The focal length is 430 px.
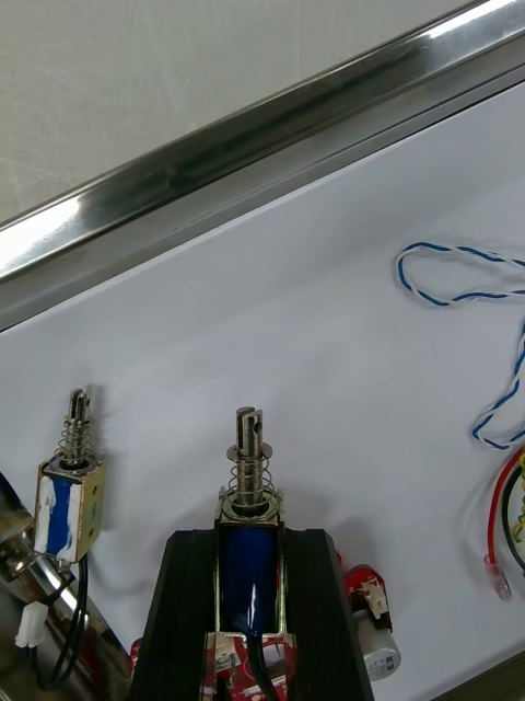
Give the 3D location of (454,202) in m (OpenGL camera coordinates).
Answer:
(0.065, 0.045, -0.138)

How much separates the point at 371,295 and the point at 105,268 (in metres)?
0.08

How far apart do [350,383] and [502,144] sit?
0.09 m

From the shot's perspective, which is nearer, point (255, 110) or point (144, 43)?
point (255, 110)

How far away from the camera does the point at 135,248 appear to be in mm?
120

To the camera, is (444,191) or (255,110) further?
(444,191)

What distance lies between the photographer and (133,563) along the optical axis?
14.7cm

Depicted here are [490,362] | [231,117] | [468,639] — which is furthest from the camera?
[468,639]

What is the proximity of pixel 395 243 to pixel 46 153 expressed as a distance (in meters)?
0.11

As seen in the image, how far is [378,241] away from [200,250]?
57mm

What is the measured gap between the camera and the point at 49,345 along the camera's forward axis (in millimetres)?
128

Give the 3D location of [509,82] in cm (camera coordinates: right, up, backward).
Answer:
(7.8, 7.8, -12.9)

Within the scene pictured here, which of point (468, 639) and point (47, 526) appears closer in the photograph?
point (47, 526)

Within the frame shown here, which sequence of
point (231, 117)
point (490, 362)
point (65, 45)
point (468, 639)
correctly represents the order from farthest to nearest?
1. point (468, 639)
2. point (490, 362)
3. point (65, 45)
4. point (231, 117)

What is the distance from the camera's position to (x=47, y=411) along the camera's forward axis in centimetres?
13.2

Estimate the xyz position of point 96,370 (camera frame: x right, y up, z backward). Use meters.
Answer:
(-0.048, -0.009, -0.132)

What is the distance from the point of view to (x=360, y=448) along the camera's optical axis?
15.0 centimetres

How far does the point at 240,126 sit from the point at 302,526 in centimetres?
13.0

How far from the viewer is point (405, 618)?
16.8 centimetres

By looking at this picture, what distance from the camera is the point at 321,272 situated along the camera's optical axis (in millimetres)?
136

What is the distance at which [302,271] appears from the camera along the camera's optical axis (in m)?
0.14

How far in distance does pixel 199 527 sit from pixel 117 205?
10.8 centimetres

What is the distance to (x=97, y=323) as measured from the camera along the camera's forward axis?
0.13m
